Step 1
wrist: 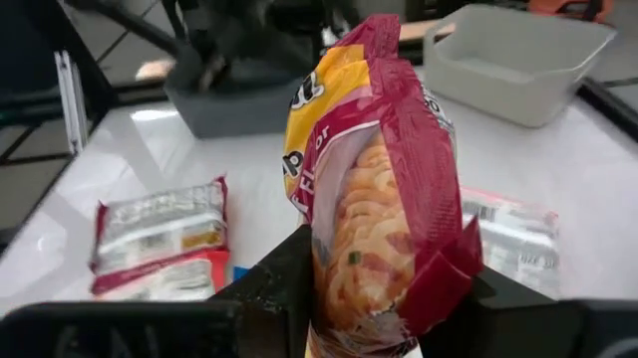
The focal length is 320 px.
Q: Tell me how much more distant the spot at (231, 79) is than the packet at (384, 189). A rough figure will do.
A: 43 cm
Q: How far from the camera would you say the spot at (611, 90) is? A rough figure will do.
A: 41 cm
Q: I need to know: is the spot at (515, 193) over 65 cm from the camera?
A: No
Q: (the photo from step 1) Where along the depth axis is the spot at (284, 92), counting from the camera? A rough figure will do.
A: 40 cm
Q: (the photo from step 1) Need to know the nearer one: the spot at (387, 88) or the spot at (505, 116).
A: The spot at (387, 88)
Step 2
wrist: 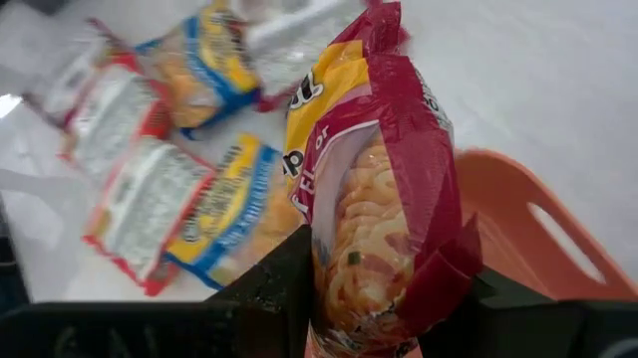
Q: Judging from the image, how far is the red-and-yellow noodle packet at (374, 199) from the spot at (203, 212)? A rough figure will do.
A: 25 cm
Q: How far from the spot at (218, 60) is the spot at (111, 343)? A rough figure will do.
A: 33 cm
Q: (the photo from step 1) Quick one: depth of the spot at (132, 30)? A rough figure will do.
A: 46 cm
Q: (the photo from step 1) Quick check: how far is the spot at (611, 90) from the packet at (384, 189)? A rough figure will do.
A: 51 cm
